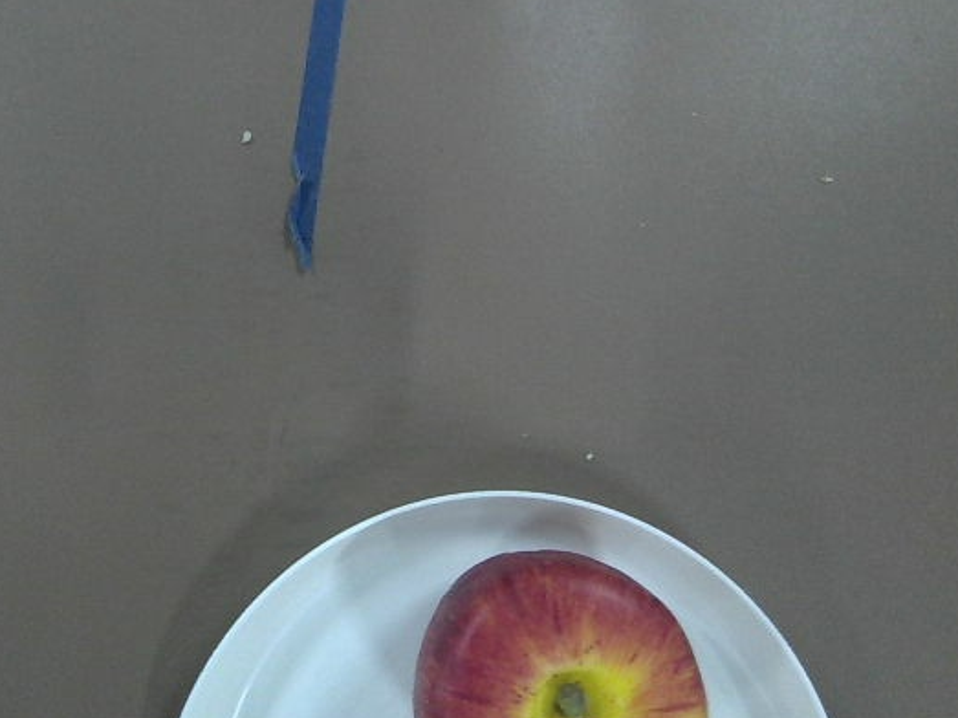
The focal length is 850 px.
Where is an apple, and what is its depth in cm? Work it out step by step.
Location: (548, 645)
Endpoints: (422, 645), (689, 645)
Span in the image = 689 - 422 = 267 px
Physical span ≈ 6.1 cm
Distance from the camera = focal length * physical span / span in the image = 850 * 6.1 / 267 = 19.4 cm
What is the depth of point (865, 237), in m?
0.265
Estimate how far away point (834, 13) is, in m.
0.273
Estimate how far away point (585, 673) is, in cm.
18.7
